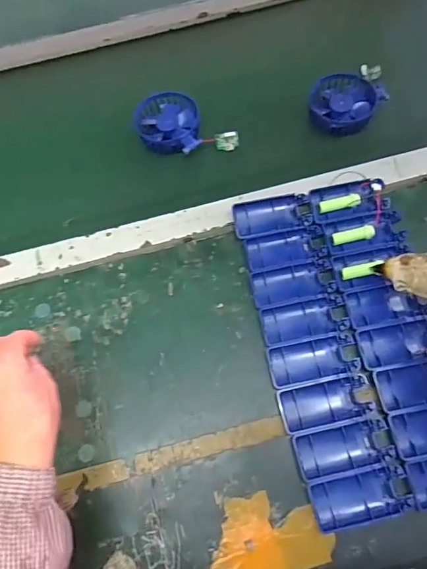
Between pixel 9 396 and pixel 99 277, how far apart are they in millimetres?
186

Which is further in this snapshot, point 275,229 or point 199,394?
point 275,229

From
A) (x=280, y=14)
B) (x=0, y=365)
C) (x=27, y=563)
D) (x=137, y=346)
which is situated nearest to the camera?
(x=27, y=563)

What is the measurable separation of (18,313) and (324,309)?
36.2cm

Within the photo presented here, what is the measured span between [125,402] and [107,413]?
0.02 m

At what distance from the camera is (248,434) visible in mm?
438

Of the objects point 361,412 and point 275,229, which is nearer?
point 361,412

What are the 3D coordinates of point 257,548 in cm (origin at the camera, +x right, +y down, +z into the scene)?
(4.2, 25.3, 39.9)

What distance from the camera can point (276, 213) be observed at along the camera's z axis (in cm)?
52.0

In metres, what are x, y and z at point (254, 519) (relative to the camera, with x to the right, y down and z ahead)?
(0.040, 0.229, 0.407)

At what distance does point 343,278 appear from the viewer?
482 millimetres

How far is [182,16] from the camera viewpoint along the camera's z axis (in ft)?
2.23

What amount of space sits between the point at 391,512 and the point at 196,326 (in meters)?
0.27

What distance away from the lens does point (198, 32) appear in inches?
27.76

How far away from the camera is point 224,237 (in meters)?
0.52

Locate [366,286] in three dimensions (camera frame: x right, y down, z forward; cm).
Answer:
(17.5, 0.3, 48.0)

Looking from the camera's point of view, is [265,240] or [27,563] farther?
[265,240]

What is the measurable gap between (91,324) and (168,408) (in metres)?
0.13

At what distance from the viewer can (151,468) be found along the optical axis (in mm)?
432

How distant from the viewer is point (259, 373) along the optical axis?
0.46 metres

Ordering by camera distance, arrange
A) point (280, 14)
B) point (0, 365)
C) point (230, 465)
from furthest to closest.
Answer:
point (280, 14)
point (230, 465)
point (0, 365)

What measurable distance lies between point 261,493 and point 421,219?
373 mm

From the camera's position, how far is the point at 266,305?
47.4 cm
